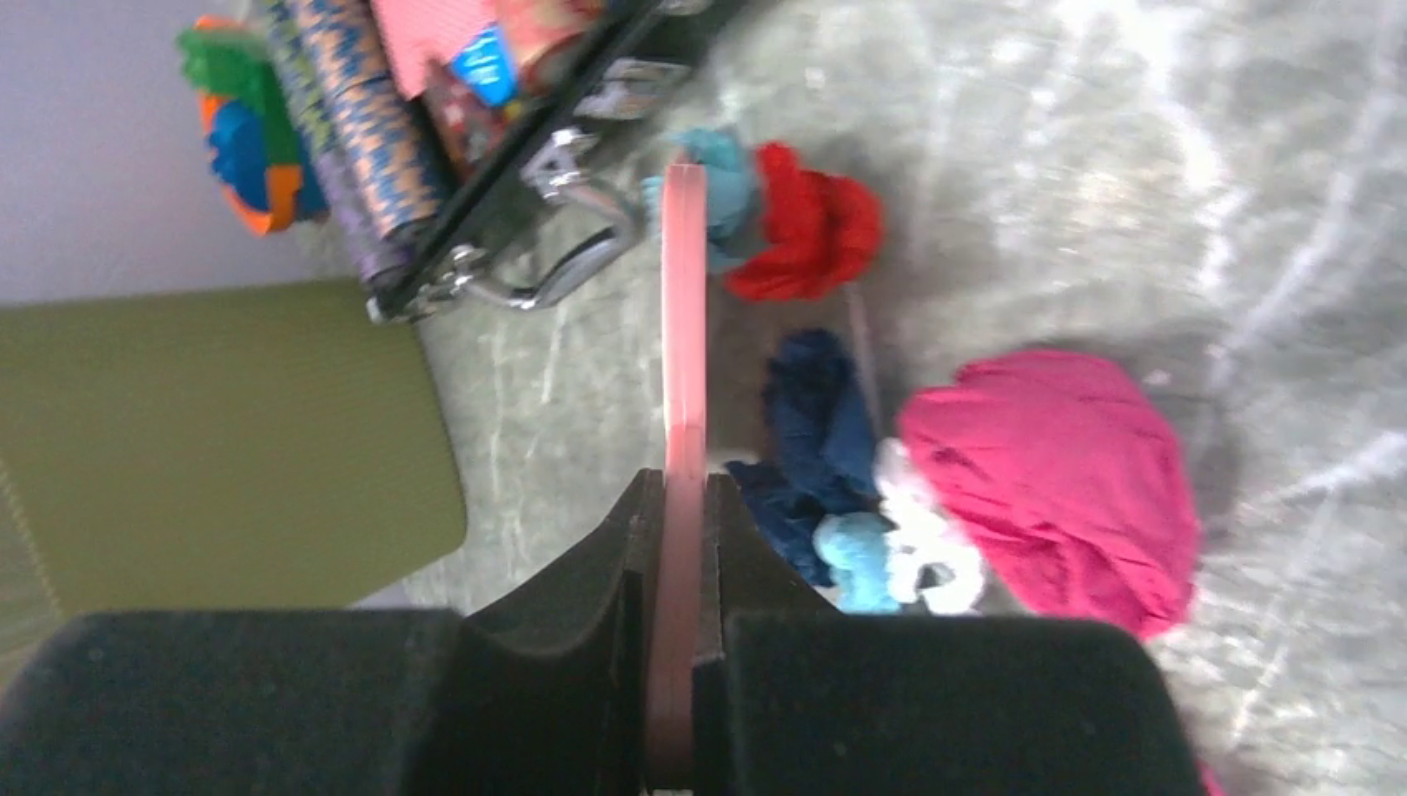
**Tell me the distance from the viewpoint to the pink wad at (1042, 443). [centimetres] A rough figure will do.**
15 centimetres

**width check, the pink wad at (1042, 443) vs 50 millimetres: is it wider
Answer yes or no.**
yes

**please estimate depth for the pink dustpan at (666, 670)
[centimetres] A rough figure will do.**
10 centimetres

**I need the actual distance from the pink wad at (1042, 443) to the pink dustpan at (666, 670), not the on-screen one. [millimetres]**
97 millimetres

